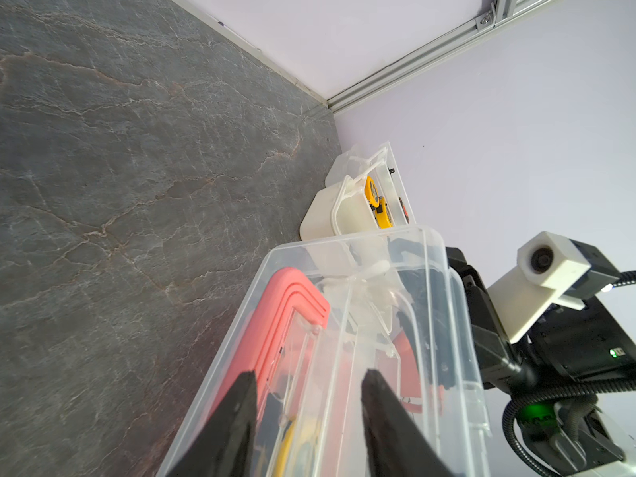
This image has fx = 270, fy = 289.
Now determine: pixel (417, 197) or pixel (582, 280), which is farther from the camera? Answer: pixel (417, 197)
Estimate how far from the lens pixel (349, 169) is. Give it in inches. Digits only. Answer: 21.5
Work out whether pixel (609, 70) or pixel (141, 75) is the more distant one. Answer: pixel (609, 70)
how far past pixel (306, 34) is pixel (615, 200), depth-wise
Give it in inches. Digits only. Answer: 3.1
